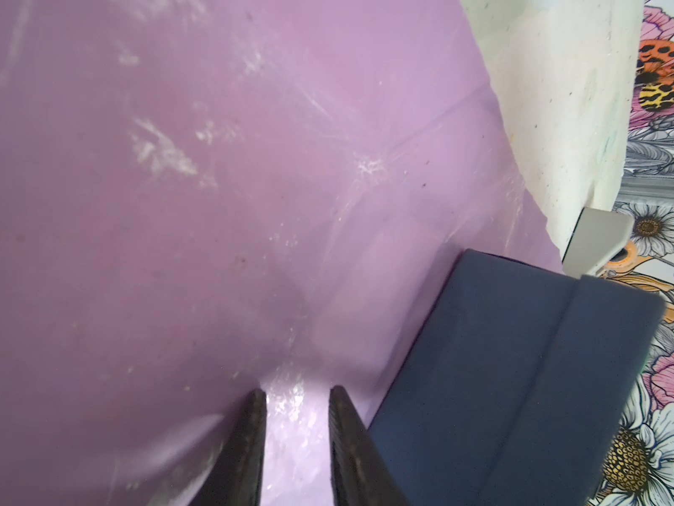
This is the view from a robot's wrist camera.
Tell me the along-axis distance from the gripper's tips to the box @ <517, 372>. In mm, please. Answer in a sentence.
The approach depth from the fingertips to the box @ <517, 372> is about 20 mm.
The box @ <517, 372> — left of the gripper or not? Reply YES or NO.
NO
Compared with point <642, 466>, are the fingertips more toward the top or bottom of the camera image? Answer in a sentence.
The fingertips are nearer the top of the camera image than point <642, 466>.
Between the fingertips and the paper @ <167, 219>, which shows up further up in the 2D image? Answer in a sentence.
In the 2D image, the paper @ <167, 219> appears further up.
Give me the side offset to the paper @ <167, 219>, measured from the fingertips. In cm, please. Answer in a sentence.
Relative to the jaws, the side-to-side position of the paper @ <167, 219> is 3 cm left.
